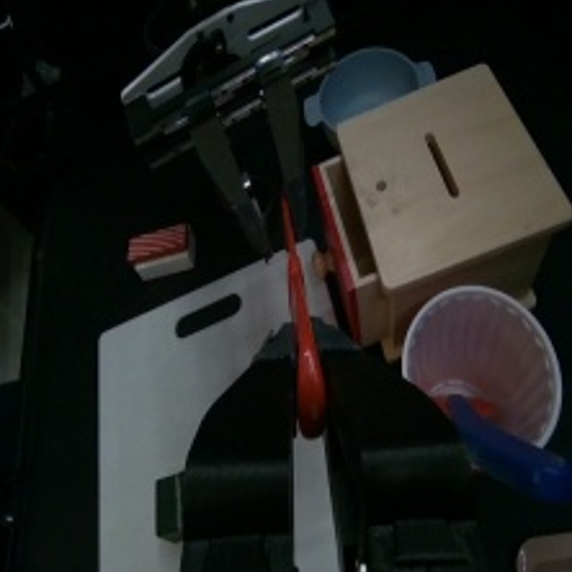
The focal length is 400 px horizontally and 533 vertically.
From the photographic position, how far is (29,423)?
1.515 ft

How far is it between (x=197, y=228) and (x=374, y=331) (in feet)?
0.862

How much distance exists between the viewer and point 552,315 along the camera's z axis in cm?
38.7

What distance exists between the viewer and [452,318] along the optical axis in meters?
0.319

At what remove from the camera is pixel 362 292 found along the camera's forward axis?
34.4 cm

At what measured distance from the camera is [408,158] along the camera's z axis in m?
0.362

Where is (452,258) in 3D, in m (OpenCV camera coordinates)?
(0.130, -0.016, 0.314)

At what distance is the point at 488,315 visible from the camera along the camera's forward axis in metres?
0.311

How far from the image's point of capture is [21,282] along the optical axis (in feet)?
3.516

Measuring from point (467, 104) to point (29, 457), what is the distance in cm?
53.5

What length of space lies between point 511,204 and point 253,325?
10.48 inches

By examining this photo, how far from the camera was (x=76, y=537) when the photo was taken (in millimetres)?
397

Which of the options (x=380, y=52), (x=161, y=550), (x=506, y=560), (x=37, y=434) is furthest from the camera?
(x=380, y=52)

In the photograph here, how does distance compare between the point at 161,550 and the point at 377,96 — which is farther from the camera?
the point at 377,96

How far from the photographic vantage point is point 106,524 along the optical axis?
1.300 feet

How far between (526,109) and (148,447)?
0.535 m

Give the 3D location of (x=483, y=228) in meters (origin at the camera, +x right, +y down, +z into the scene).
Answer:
(0.156, -0.034, 0.318)

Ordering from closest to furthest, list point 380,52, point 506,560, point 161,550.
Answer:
point 506,560
point 161,550
point 380,52

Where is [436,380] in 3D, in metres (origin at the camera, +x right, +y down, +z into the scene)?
(0.136, 0.064, 0.363)

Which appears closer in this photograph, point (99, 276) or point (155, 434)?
point (155, 434)

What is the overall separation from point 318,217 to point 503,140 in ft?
0.698

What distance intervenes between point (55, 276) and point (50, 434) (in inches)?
6.84

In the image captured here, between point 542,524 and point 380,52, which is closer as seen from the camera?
point 542,524
